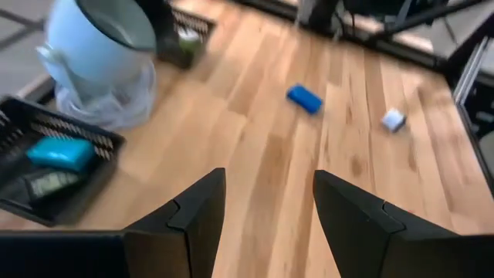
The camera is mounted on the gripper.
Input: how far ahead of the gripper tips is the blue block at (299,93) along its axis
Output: 0.37 meters
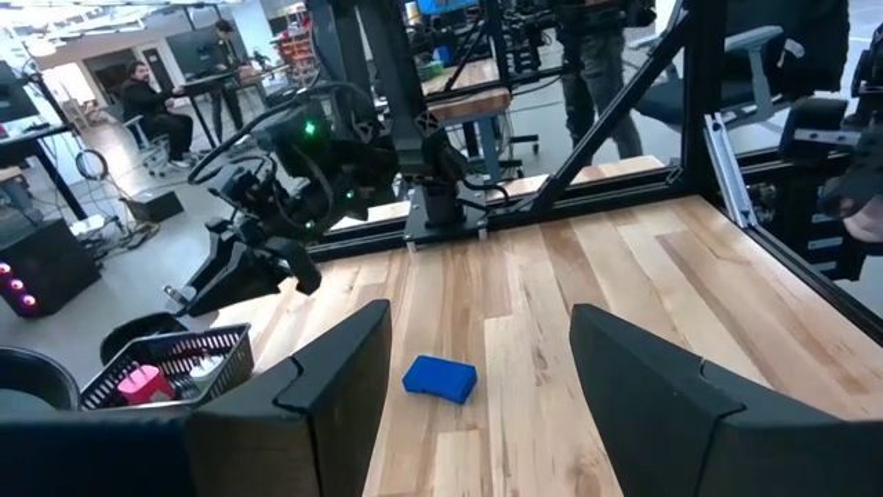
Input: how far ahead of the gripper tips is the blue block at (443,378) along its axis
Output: 0.24 meters
